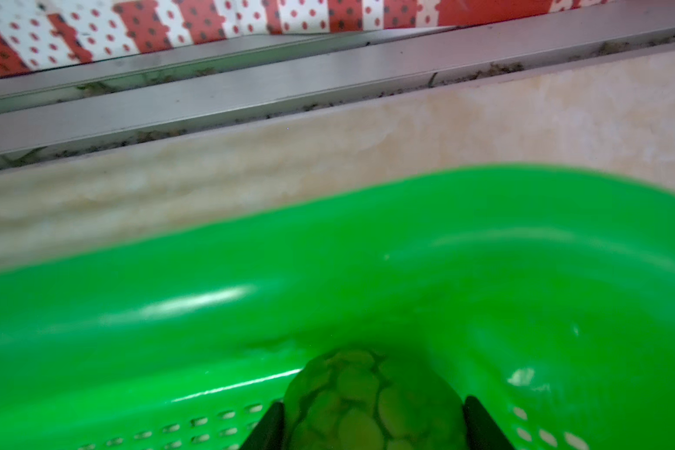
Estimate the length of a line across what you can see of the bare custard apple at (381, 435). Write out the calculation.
Real span: about 4.7 cm
Edges: (284, 435), (465, 435)
Span in the image = 465 - 284 = 181 px
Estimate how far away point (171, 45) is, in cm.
16.5
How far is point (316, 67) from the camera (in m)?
0.165
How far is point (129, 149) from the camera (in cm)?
14.0
